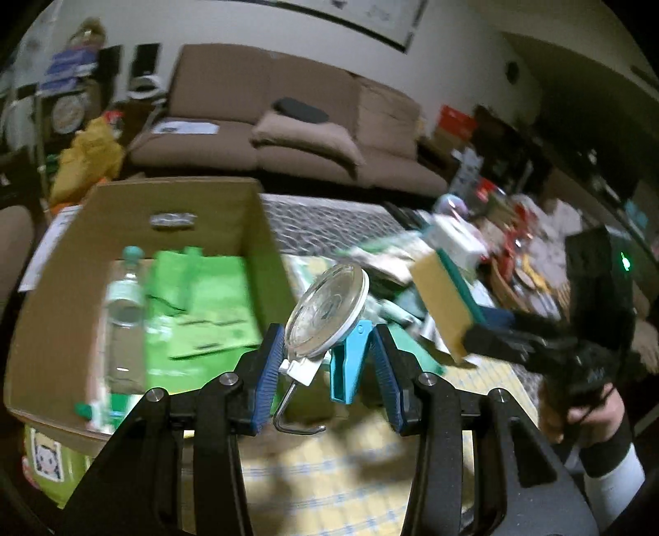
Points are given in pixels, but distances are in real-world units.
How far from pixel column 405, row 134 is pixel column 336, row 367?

189.8 cm

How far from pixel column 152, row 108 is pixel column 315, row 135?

84.1 cm

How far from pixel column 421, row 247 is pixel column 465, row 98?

250.8 cm

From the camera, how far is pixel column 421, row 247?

45.0 cm

